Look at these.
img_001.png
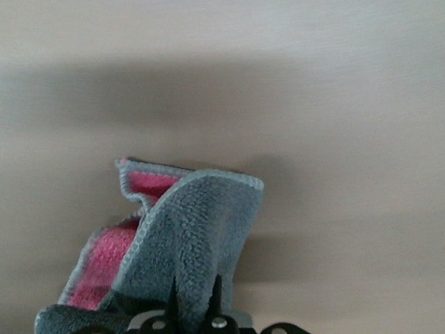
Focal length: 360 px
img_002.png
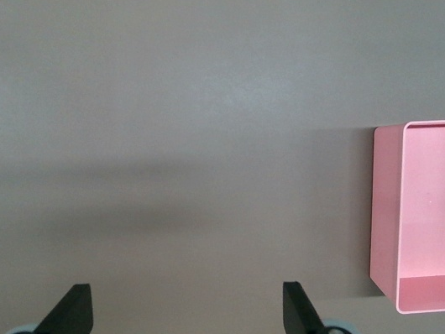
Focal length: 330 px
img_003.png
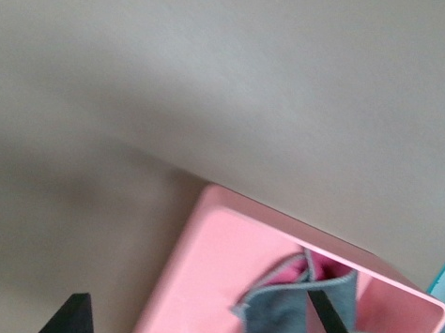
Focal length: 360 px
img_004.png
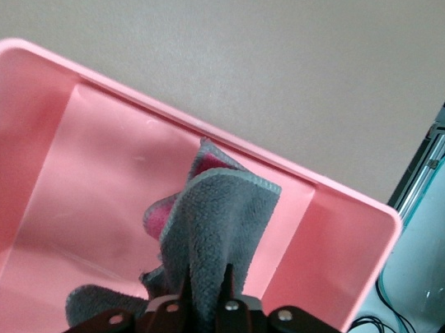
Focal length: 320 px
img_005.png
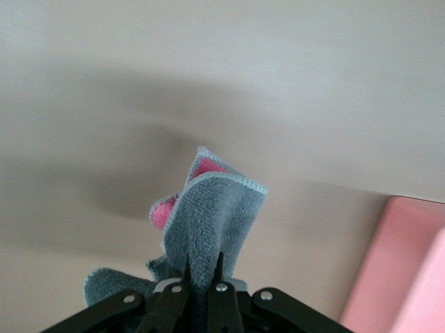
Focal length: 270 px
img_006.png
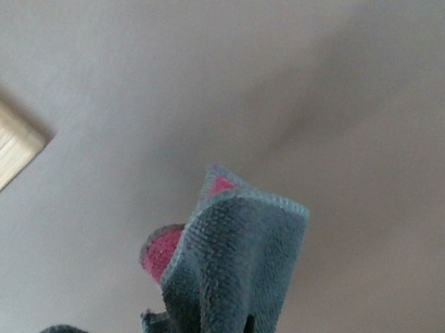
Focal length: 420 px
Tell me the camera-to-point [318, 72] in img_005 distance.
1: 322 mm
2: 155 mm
1
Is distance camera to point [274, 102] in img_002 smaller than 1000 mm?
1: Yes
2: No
1
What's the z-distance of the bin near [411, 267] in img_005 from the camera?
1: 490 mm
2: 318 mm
2
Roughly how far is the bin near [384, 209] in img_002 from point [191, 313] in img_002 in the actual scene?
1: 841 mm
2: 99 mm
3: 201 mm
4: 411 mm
4
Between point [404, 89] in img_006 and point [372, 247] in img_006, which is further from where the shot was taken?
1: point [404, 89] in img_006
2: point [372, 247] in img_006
2
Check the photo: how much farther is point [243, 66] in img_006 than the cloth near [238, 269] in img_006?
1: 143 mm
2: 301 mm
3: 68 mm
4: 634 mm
1
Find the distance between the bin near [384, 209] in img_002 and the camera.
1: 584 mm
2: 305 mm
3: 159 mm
1
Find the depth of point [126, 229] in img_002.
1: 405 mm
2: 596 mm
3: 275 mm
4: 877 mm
2
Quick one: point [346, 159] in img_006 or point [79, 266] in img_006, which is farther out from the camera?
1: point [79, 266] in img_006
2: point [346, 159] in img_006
1
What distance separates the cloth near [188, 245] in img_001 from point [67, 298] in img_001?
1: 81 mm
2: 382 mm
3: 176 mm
1
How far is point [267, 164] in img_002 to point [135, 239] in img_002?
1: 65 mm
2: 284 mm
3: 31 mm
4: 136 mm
2
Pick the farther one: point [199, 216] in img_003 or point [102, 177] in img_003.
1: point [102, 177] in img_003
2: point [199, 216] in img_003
1
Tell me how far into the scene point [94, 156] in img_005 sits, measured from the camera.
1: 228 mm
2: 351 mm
2
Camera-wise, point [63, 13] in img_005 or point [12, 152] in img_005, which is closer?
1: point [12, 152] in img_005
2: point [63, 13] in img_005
2
